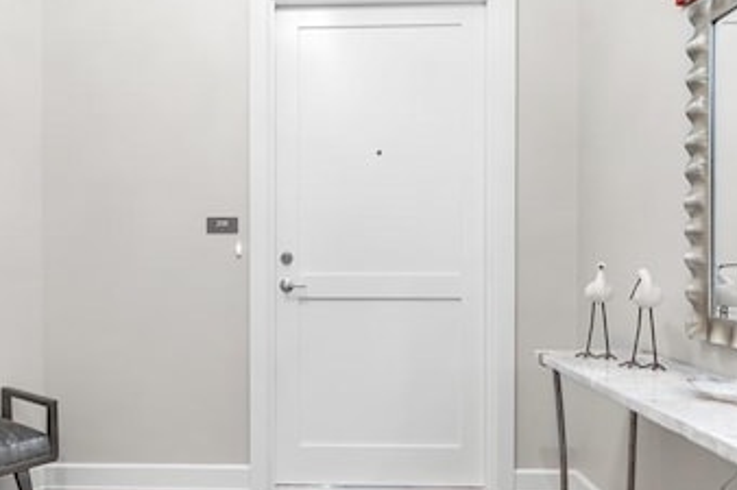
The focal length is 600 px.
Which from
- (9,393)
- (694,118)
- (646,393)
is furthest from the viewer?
(9,393)

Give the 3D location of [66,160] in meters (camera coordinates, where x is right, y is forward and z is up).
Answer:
(-1.37, 2.62, 0.38)

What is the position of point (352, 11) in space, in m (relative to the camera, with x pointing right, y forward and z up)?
(-0.09, 2.76, 1.05)

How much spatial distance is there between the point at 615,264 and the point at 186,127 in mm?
1868

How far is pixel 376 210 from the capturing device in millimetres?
2756

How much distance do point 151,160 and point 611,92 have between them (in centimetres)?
192

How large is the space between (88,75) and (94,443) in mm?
1667

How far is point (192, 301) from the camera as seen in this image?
104 inches

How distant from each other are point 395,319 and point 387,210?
0.50 m

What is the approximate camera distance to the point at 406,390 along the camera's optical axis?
9.05 ft

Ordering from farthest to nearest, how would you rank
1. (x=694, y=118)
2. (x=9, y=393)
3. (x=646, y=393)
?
(x=9, y=393), (x=694, y=118), (x=646, y=393)

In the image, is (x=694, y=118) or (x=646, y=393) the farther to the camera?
(x=694, y=118)

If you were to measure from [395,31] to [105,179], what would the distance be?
147 centimetres

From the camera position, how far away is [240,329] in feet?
8.70

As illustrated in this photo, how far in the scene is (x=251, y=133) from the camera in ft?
8.67

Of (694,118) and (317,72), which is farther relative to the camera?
(317,72)

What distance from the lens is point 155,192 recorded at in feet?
8.65

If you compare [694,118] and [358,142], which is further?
[358,142]

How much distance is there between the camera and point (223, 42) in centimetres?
266

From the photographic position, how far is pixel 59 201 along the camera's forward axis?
8.58ft

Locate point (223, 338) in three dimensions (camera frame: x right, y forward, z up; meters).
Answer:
(-0.66, 2.65, -0.43)

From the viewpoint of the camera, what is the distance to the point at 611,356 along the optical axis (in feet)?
6.97

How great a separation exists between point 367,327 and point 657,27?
1596 millimetres
